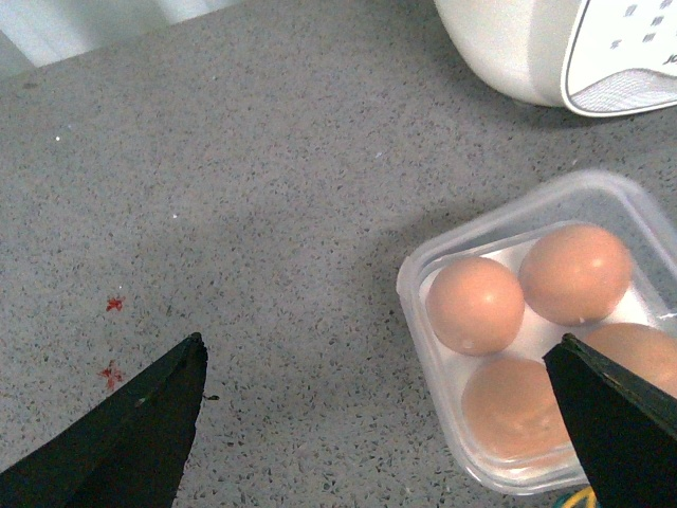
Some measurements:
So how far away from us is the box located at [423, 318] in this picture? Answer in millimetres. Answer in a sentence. From the viewpoint of this photo, the box located at [423, 318] is 192 mm away.
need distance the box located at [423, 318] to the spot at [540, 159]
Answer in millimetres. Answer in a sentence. Between the box located at [423, 318] and the spot at [540, 159], the distance is 148 mm.
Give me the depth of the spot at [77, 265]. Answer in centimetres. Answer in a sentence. The spot at [77, 265] lies at roughly 28.8 cm from the camera.
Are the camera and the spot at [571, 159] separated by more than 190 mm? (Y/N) Y.
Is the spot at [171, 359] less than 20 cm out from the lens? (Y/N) Y.
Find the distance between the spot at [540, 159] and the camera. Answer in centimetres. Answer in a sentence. Seen from the camera, the spot at [540, 159] lies at a depth of 26.7 cm.
